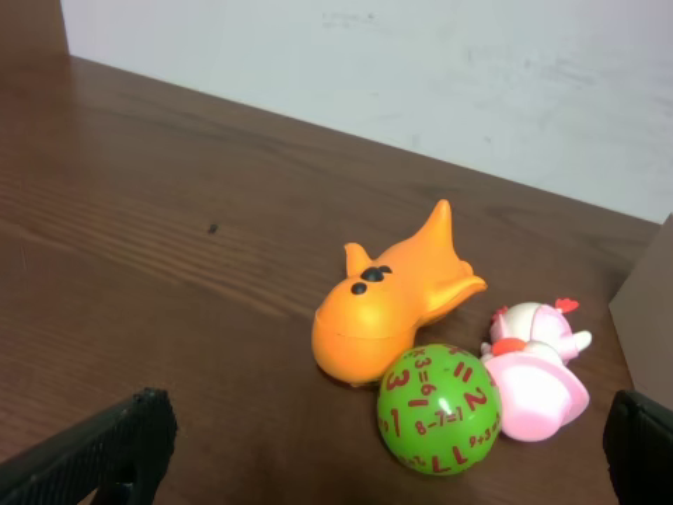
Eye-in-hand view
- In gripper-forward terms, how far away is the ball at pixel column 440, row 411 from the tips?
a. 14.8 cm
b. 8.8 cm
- b.
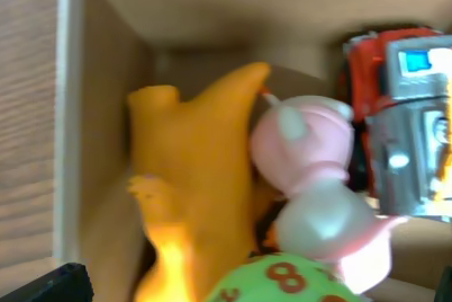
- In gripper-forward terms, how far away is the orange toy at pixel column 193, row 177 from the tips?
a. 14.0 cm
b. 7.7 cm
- b.
